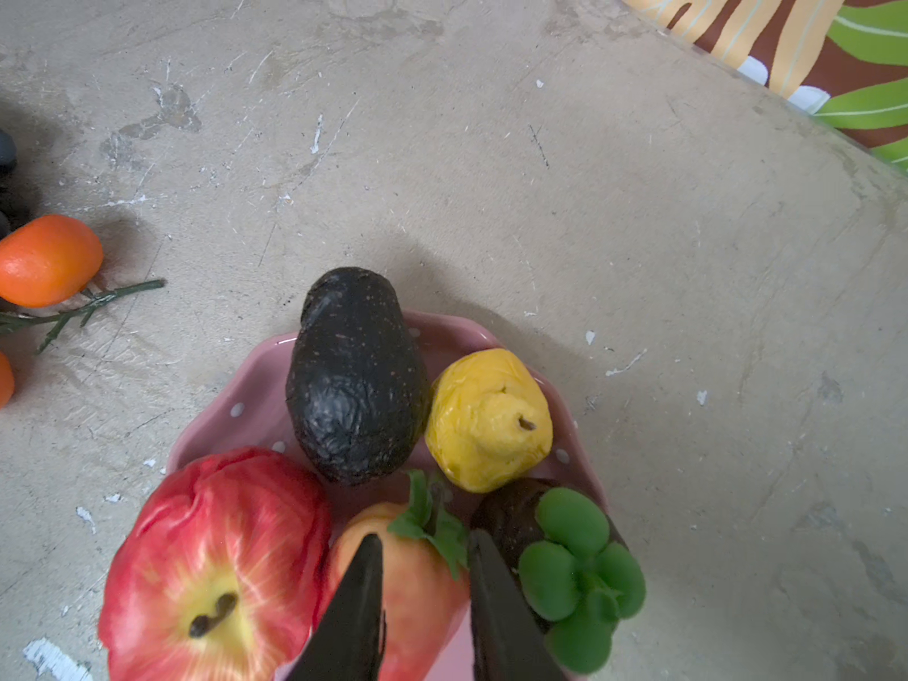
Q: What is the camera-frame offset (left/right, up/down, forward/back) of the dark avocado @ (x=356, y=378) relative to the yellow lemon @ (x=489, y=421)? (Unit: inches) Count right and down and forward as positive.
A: (-1.9, -0.6, -0.1)
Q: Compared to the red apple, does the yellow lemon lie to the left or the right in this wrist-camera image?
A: right
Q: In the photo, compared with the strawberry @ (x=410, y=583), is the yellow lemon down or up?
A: up
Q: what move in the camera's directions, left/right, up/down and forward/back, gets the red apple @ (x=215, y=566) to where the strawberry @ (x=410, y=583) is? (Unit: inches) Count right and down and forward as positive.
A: (2.1, 0.5, 0.5)
